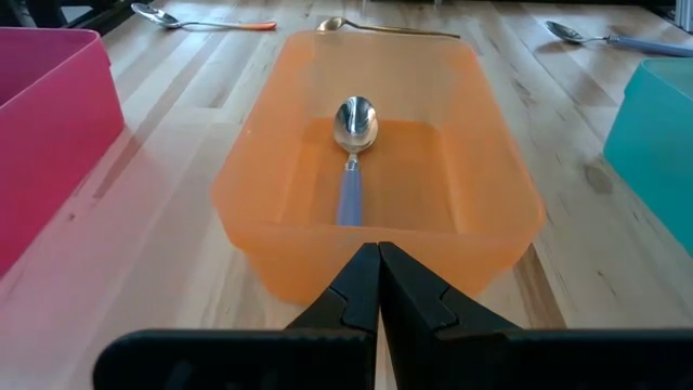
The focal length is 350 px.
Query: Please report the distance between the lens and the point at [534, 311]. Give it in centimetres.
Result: 17.4 cm
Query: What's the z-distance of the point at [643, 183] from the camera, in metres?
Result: 0.228 m
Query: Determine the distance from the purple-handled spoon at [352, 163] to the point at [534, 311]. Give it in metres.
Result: 0.136 m
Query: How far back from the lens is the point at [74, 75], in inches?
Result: 8.6 in
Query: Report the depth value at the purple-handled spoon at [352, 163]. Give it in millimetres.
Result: 237 mm
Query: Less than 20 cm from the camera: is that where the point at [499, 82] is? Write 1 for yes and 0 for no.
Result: 0
